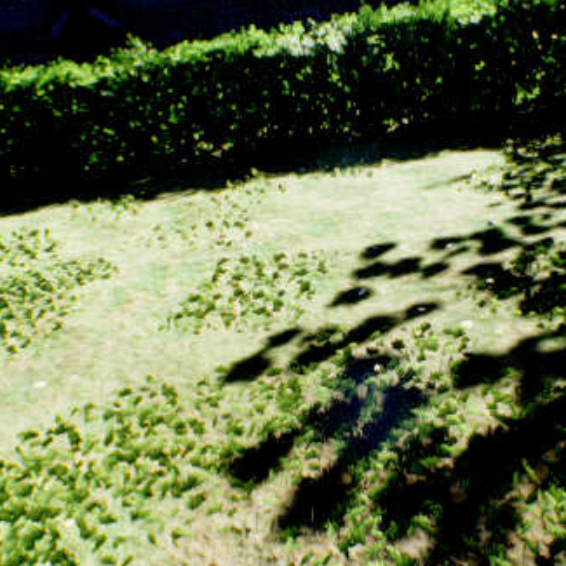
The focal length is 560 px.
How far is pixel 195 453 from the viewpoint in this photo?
395 centimetres

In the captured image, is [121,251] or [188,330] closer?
[188,330]

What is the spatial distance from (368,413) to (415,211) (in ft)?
12.9

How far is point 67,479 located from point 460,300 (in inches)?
132

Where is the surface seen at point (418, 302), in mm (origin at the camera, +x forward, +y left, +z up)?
(5011, -1269, -175)

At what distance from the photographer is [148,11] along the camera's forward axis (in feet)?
66.2

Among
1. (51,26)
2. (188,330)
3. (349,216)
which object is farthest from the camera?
(51,26)

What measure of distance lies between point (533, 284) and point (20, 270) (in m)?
7.06

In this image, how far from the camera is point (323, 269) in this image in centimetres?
617

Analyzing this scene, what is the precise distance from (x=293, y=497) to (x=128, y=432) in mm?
1633

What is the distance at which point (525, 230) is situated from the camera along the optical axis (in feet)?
19.1

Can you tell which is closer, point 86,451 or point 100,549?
point 100,549

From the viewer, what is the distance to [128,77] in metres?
11.3

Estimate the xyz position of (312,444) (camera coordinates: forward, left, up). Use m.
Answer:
(3.77, -0.22, -1.09)

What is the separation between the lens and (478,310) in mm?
4597

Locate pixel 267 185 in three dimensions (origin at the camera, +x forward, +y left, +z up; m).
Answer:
(9.22, 0.20, 1.60)

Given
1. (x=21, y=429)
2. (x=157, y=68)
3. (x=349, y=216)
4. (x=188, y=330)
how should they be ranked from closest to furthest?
(x=21, y=429) < (x=188, y=330) < (x=349, y=216) < (x=157, y=68)

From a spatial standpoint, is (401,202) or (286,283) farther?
(401,202)

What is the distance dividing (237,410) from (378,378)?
1.11 m

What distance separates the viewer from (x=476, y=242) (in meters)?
5.82

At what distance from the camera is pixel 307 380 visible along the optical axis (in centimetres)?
445

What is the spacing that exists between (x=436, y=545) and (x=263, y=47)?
33.1ft

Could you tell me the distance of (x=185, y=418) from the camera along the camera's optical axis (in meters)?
4.35
